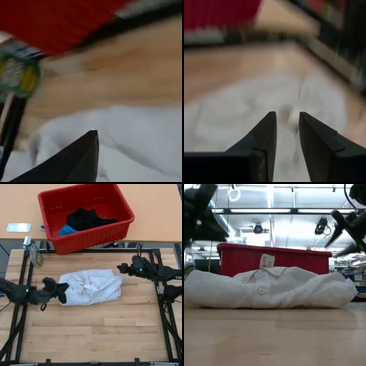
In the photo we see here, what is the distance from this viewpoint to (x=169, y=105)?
0.28m

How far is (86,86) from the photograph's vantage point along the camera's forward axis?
1.508 feet

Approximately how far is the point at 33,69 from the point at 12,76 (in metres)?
0.06

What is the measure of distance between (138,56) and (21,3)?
0.723 feet

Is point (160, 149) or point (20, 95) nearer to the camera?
point (160, 149)

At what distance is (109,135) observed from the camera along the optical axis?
0.33 m

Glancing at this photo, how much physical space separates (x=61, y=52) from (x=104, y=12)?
0.535 ft

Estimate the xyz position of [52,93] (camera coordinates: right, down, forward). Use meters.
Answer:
(-0.097, 0.007, 0.574)

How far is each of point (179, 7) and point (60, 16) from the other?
0.701 feet

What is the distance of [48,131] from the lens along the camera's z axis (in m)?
0.42

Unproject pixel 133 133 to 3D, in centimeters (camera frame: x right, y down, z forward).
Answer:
(6.2, 6.1, 30.4)

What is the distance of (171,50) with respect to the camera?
0.31 metres

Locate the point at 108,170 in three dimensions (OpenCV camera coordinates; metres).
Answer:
(0.025, 0.112, 0.298)

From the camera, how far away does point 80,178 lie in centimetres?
7.2

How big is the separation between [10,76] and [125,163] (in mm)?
417

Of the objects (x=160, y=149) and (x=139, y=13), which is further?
(x=139, y=13)

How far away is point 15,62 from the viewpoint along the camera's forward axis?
0.60 m

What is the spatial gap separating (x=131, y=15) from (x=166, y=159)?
0.27m

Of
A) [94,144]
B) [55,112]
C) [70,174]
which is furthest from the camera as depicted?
[55,112]

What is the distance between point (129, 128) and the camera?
312 millimetres

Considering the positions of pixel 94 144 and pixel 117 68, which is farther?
pixel 117 68

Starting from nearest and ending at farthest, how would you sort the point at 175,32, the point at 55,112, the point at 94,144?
the point at 94,144
the point at 175,32
the point at 55,112

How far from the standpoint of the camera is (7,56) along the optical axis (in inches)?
23.15
